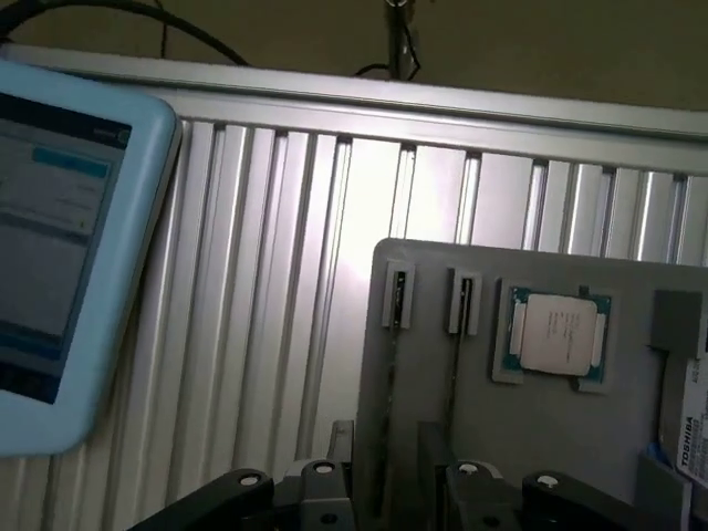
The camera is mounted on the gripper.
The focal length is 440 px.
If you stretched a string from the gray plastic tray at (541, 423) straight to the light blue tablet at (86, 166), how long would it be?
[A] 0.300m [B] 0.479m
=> A
